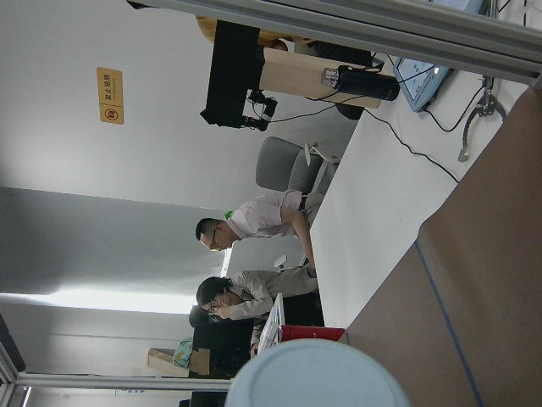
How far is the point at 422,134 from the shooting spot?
1.003m

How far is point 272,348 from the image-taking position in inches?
6.37

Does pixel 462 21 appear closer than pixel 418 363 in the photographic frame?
Yes

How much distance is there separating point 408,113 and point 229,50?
1.743ft

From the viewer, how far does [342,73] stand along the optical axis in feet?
3.642

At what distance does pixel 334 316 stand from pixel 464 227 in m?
0.852

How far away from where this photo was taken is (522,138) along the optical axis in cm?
56.3

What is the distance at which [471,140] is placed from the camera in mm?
821

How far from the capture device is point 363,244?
1.262 metres

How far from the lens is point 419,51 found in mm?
480

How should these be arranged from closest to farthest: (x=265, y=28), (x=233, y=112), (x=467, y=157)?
(x=265, y=28), (x=467, y=157), (x=233, y=112)

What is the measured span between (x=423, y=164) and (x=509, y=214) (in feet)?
1.407

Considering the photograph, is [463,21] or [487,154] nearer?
[463,21]

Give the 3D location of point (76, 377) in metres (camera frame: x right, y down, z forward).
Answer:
(-0.597, 0.536, 1.194)

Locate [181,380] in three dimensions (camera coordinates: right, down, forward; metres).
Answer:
(-0.287, 0.566, 1.246)

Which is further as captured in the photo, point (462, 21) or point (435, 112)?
point (435, 112)

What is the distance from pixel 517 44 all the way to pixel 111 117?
2.631 metres

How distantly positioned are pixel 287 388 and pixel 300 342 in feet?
0.092

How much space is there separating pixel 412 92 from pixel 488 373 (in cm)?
69.7

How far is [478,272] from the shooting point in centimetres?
61.9

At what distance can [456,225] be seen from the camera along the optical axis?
26.84 inches

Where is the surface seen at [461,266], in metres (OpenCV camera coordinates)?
(0.318, 0.108, 0.659)

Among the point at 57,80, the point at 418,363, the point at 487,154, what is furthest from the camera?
the point at 57,80
